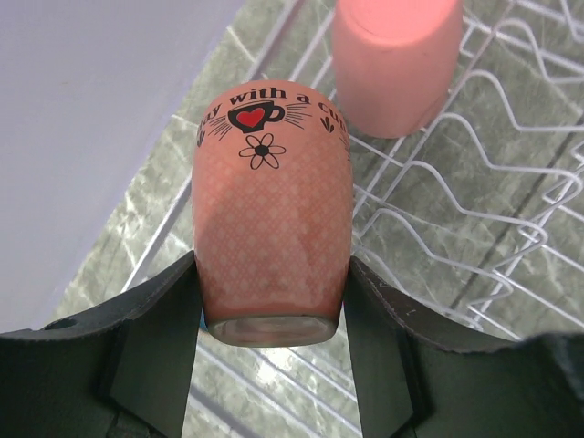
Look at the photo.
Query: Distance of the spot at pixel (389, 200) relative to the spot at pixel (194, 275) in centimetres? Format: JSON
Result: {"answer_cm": 19.8}
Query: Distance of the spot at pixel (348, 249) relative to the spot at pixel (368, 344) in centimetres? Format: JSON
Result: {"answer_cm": 4.0}
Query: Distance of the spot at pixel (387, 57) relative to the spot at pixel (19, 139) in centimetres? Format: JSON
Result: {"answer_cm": 23.2}
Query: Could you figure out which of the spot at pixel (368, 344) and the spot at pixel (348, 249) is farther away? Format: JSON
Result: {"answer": "spot at pixel (348, 249)"}
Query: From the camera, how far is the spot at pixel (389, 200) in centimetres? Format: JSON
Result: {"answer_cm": 28.2}
